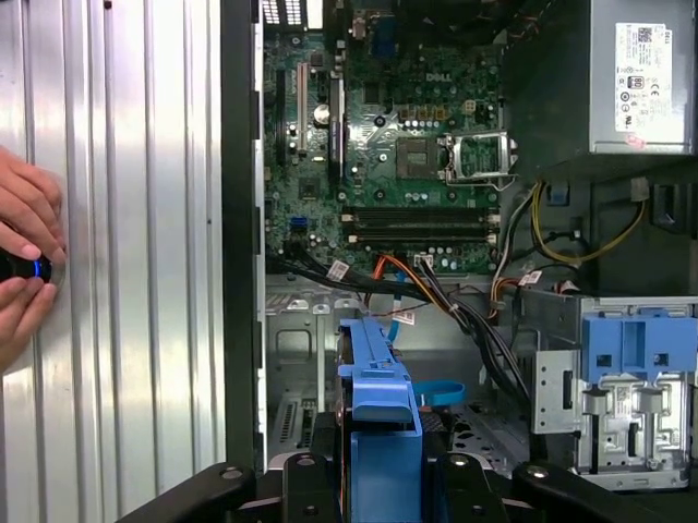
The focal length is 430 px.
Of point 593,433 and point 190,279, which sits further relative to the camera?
point 190,279

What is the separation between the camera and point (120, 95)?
0.443 m

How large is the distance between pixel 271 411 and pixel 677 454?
346 millimetres

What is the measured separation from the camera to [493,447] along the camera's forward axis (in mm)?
378

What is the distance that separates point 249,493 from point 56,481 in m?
0.476

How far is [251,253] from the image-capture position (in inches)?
11.08

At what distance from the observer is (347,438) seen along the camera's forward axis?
0.439 feet

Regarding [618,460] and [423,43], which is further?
[423,43]

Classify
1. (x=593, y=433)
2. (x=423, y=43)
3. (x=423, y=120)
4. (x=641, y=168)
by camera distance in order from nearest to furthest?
(x=593, y=433)
(x=641, y=168)
(x=423, y=43)
(x=423, y=120)

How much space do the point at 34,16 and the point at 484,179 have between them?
486 mm

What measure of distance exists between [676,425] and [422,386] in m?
0.197

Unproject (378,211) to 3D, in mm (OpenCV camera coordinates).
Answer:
(33, -55, 438)

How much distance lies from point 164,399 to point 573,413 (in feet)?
1.264

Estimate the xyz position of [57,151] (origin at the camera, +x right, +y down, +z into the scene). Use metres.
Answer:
(-0.297, -0.118, 0.440)

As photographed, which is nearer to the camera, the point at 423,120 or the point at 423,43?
the point at 423,43

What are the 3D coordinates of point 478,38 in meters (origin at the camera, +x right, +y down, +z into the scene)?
(0.118, -0.203, 0.383)

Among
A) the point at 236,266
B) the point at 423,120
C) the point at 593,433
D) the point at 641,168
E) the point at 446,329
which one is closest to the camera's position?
the point at 236,266

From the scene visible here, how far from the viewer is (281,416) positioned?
0.410 m

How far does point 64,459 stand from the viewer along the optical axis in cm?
44.8

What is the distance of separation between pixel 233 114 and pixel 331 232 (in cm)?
18.3

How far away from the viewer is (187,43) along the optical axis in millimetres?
445

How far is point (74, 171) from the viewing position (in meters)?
0.442

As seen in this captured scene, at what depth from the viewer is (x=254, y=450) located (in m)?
0.288
